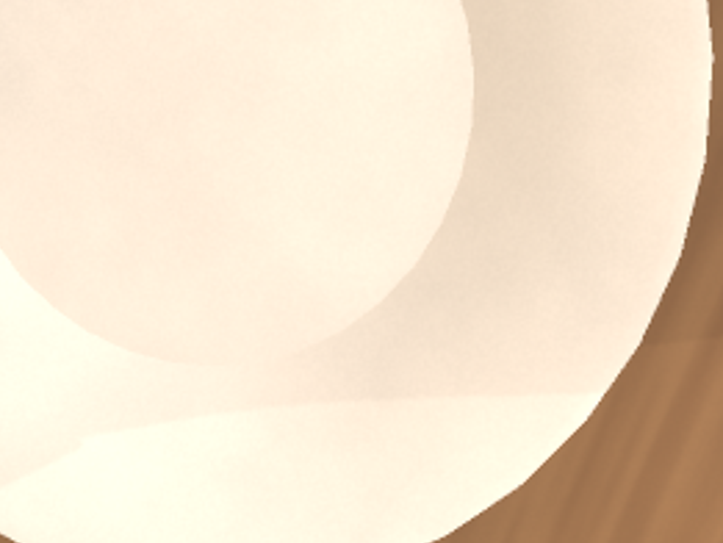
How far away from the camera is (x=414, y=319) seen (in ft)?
0.740

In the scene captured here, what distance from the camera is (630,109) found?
0.206m

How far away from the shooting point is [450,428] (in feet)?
0.720

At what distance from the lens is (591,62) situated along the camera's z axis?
0.685 feet

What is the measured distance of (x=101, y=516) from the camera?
235 millimetres

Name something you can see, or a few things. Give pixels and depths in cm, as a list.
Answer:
- plate (220, 84): 23.2 cm

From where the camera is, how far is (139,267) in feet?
0.785

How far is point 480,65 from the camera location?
220mm
